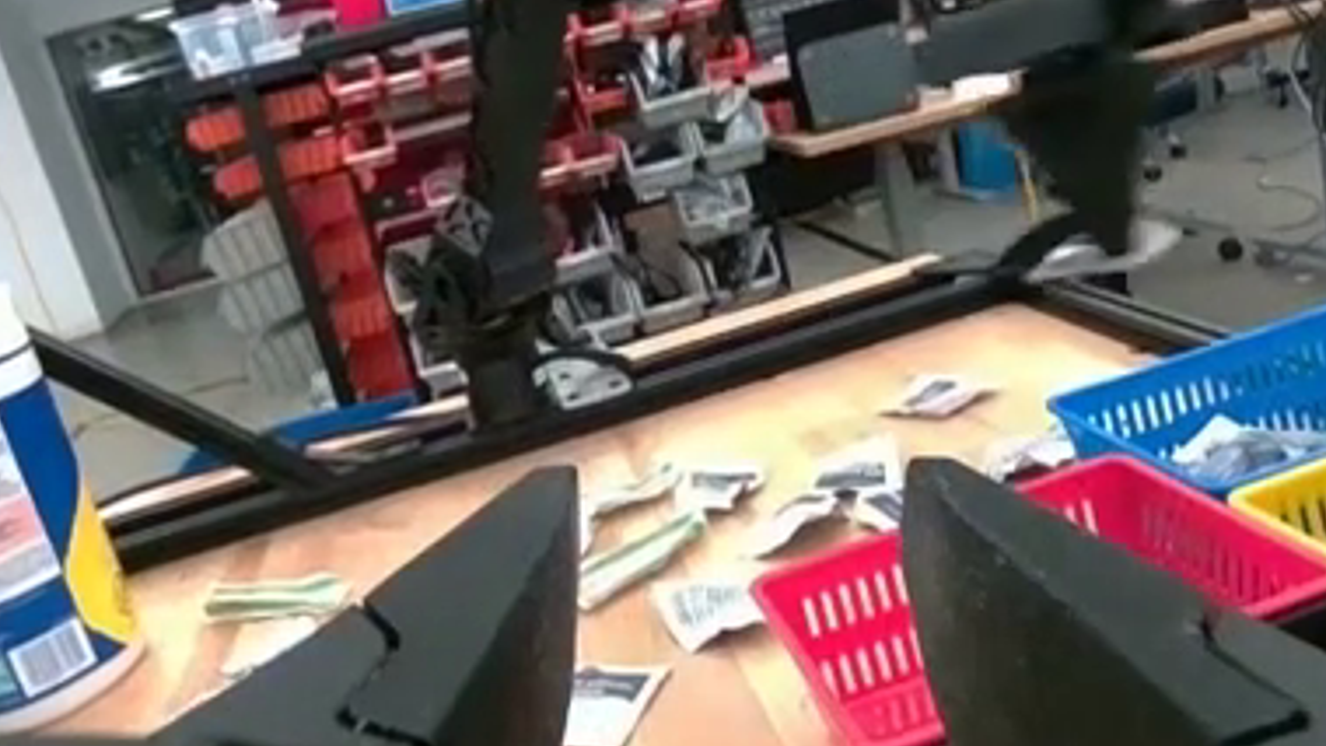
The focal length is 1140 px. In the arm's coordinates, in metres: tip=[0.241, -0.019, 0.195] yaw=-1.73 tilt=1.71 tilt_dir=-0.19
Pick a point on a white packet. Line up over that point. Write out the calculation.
White packet: at (610, 691)
Where the gripper would land: below the picture
Offset right in the picture ≈ -0.074 m
Offset up in the picture ≈ 0.309 m
Picture right, in the arm's axes = (cos(yaw), sin(yaw)) = (cos(-1.73), sin(-1.73)) = (-0.159, -0.987)
Picture up, in the arm's axes = (-sin(yaw), cos(yaw)) = (0.987, -0.159)
Move = offset right × picture right + offset up × picture up = -0.074 × (-0.159, -0.987) + 0.309 × (0.987, -0.159) = (0.317, 0.024) m
Target = tip + move = (0.241, -0.019) + (0.317, 0.024) = (0.558, 0.005) m
Length of the move = √(0.317² + 0.024²) = 0.318 m
Lined up before moving (within 0.02 m)? 0.318 ≥ 0.02, so no
